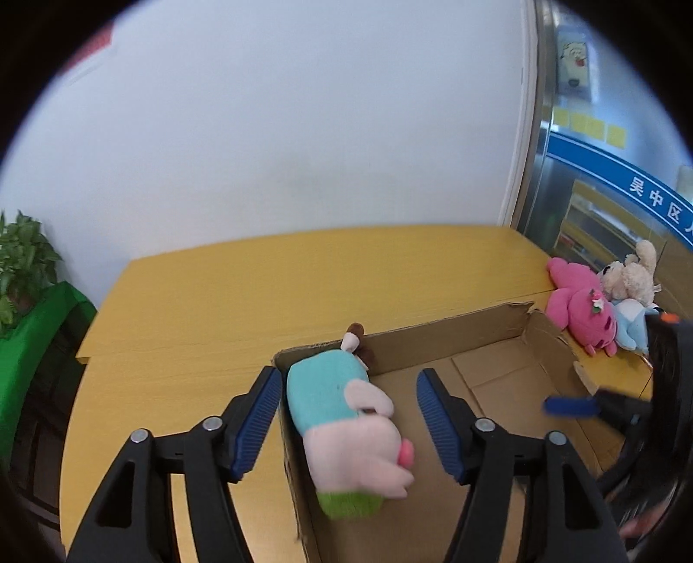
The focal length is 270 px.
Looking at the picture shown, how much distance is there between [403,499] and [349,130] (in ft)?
2.422

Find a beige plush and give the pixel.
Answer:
(630, 277)

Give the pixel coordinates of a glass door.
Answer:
[607, 173]

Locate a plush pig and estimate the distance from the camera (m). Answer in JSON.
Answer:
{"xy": [347, 425], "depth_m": 0.213}

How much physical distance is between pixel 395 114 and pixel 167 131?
0.587 m

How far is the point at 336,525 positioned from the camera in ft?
0.662

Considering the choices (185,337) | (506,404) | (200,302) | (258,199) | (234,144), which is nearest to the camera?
(506,404)

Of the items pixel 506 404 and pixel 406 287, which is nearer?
pixel 506 404

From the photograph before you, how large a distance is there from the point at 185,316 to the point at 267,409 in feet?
1.447

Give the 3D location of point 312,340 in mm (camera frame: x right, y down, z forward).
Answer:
(-56, 65, 415)

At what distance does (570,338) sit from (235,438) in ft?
1.967

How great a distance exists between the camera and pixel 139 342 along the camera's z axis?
0.376 m

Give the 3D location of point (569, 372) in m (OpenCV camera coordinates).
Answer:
(0.346, 0.115, 0.295)

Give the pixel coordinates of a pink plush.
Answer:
(578, 305)

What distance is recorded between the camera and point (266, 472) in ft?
0.821

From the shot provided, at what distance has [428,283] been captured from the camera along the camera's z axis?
1.785 feet

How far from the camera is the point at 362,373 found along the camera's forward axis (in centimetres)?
26.3

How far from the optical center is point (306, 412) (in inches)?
8.80

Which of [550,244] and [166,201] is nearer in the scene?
[166,201]

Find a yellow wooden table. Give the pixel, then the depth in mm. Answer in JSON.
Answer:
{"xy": [269, 303], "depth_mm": 477}

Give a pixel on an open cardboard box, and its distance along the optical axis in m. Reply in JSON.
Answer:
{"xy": [451, 334], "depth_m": 0.345}

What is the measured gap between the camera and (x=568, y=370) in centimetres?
29.7

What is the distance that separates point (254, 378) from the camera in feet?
1.156
